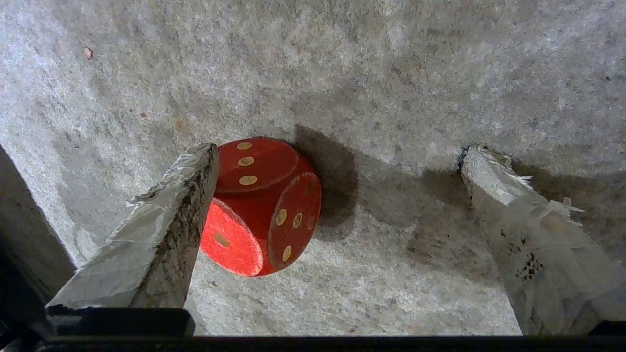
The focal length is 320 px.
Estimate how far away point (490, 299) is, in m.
0.147
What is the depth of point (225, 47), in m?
0.145
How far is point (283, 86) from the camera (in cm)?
14.1
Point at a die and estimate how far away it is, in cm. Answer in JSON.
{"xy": [259, 205], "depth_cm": 12.2}
